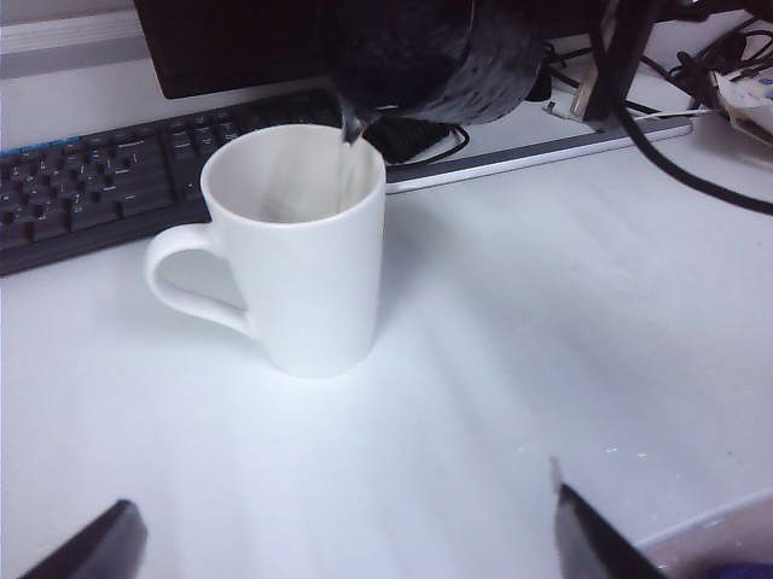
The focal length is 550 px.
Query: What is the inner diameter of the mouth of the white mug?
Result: 3.0 in
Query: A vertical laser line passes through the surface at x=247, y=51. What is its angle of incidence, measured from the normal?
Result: 88°
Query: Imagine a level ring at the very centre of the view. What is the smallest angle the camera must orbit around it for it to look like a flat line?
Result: 47°
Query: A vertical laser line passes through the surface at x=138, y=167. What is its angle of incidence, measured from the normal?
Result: 3°
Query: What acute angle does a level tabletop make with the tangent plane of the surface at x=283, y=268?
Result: 87°
